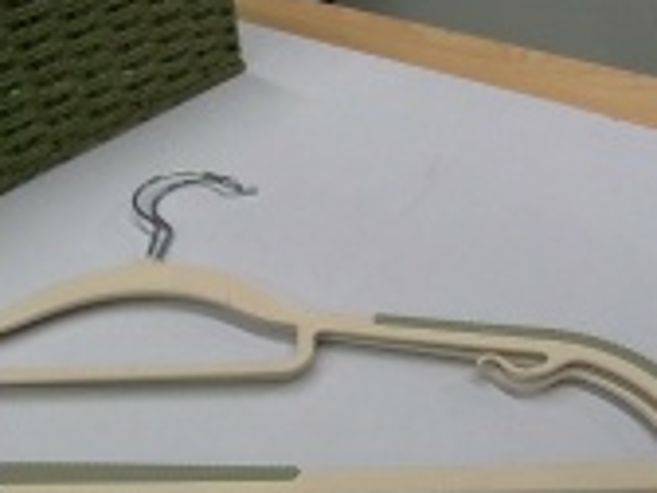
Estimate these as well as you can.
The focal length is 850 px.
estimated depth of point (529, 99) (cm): 48.5
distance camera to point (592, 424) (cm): 29.0
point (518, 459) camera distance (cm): 28.1
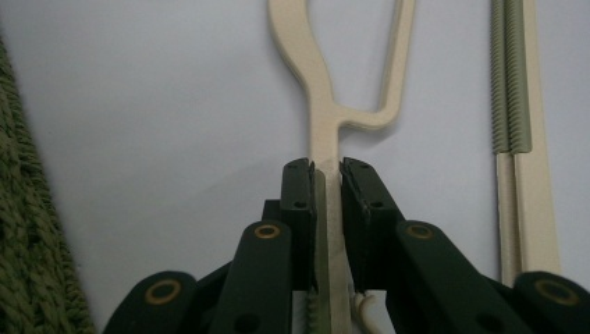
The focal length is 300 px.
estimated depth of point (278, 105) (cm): 13.0
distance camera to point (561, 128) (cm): 13.0
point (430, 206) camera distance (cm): 11.6
